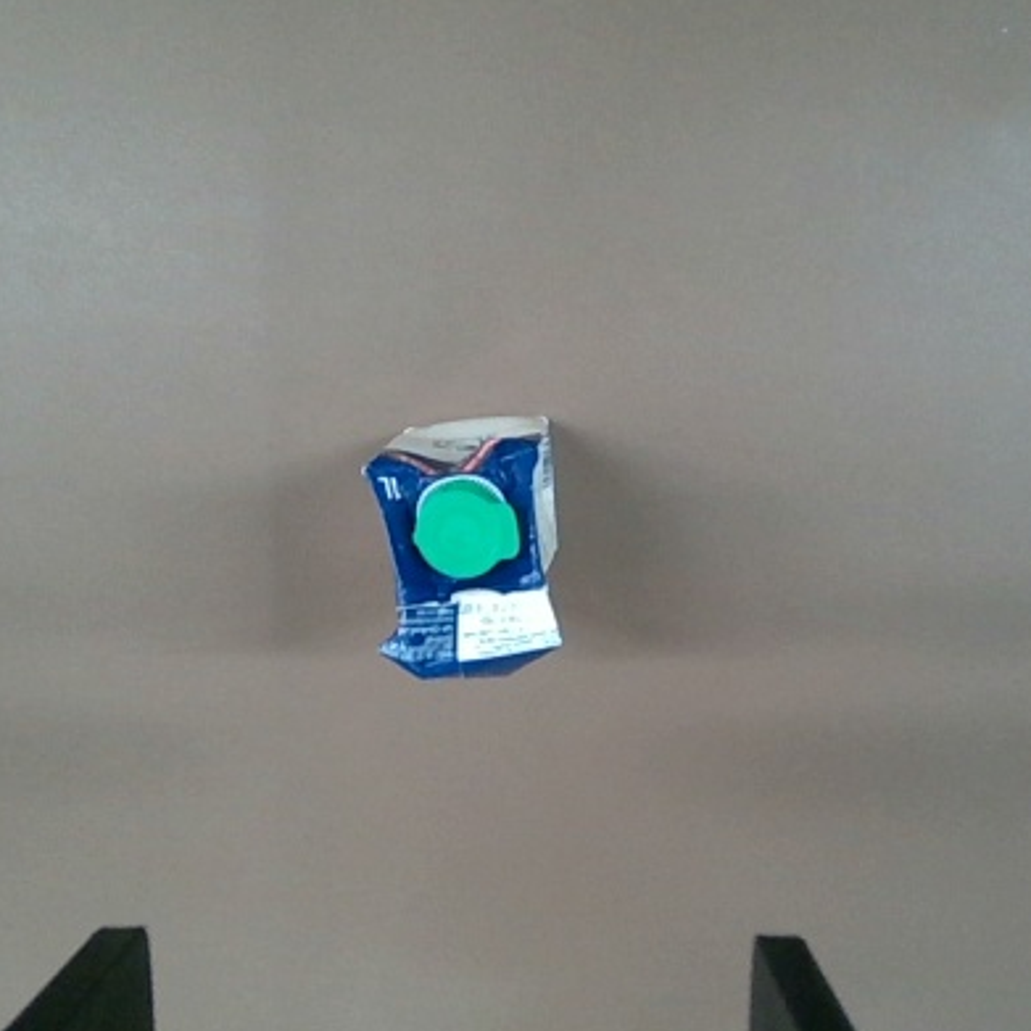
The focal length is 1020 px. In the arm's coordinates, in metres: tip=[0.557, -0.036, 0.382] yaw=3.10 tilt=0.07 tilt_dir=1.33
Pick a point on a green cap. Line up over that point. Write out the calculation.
Green cap: at (465, 533)
Spot straight below the gripper: (499, 664)
Error right in the picture ≈ -0.011 m
Error up in the picture ≈ 0.046 m
Picture right, in the arm's axes = (cos(yaw), sin(yaw)) = (cos(3.10), sin(3.10)) = (-0.999, 0.042)
Picture up, in the arm's axes = (-sin(yaw), cos(yaw)) = (-0.042, -0.999)
Move = error right × picture right + error up × picture up = -0.011 × (-0.999, 0.042) + 0.046 × (-0.042, -0.999) = (0.009, -0.046) m
Goal = tip + move = (0.557, -0.036) + (0.009, -0.046) = (0.566, -0.082) m
Distance to move = √(0.009² + (-0.046)²) = 0.047 m
Lined up before the move (within 0.02 m)? 0.047 ≥ 0.02, so no
